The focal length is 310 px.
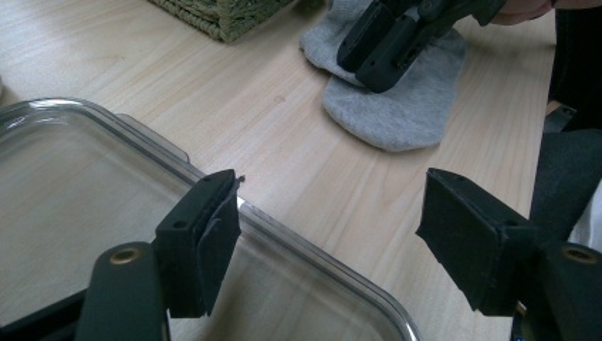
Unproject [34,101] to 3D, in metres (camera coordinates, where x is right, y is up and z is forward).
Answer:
(-0.123, 0.032, 0.142)

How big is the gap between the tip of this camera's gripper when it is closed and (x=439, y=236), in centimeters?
4.0

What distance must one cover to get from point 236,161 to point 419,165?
0.099 meters

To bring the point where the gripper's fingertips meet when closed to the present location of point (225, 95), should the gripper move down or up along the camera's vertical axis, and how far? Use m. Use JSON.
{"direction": "up", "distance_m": 0.047}

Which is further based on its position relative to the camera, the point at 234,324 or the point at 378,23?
the point at 378,23

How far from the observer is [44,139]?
0.133 m

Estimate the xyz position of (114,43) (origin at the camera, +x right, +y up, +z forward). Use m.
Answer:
(-0.106, 0.072, 0.174)

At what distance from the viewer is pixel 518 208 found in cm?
16.8

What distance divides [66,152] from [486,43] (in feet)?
0.998

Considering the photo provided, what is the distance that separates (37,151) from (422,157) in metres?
0.187

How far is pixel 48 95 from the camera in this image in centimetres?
14.8

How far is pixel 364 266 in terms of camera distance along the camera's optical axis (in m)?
0.133

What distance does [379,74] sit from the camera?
0.563 feet

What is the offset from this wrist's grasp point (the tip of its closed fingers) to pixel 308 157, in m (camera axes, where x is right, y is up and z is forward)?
(-0.006, 0.013, 0.046)

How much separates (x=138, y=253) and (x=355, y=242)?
95 mm

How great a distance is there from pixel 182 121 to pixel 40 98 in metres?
0.066

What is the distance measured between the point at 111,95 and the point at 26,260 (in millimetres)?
84

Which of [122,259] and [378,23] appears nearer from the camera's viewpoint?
[122,259]

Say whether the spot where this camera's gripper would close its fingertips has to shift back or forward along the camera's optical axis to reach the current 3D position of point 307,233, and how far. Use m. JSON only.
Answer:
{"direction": "forward", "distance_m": 0.023}

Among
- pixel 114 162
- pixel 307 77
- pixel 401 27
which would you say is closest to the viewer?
pixel 114 162

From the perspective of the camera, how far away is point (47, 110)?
5.54 inches

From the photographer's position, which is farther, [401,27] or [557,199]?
[557,199]

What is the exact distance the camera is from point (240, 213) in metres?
0.134

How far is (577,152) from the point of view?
0.873 ft

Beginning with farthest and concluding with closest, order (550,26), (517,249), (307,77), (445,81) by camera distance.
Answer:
(550,26)
(445,81)
(307,77)
(517,249)

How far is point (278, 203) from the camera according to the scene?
141mm

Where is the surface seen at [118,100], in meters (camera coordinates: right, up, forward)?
(-0.092, 0.035, 0.154)
